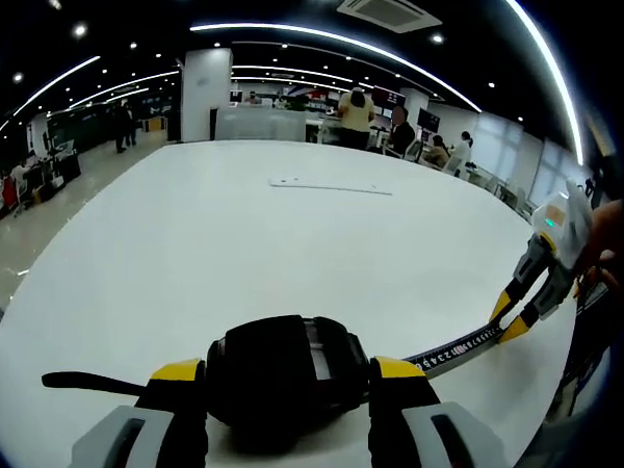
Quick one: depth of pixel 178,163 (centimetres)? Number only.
54.2
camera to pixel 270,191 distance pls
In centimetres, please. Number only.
41.9
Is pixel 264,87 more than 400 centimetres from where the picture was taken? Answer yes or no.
yes
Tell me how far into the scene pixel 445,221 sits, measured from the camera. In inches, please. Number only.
18.4
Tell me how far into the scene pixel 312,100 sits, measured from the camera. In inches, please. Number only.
218.6
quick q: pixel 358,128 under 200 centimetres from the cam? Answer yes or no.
no
